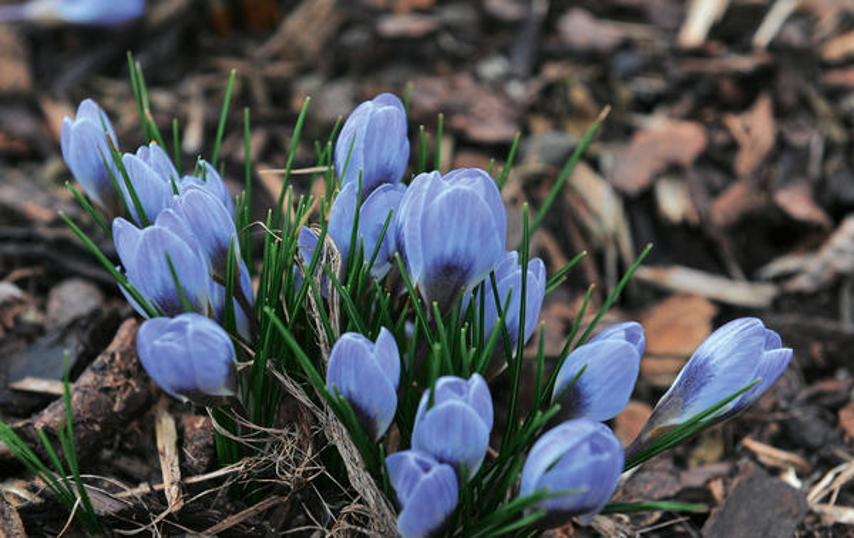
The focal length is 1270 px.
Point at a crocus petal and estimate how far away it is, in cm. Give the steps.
Position in the image: (457, 245)
Opposite edges: (443, 310), (468, 191)
Apparent span = √((468 - 443)² + (310 - 191)²) = 122 px
True span ≈ 3.3 cm
Distance = focal length × true span / apparent span = 1270 × 3.3 / 122 = 34.4 cm
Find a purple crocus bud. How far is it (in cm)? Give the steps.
Position in the image: (719, 376)
Opposite edges: (626, 450), (779, 335)
Apparent span = √((779 - 626)² + (450 - 335)²) = 191 px
True span ≈ 5.3 cm
Distance = focal length × true span / apparent span = 1270 × 5.3 / 191 = 35.2 cm
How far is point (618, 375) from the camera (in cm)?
34.5
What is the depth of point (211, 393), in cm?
33.7
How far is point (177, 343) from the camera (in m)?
0.32
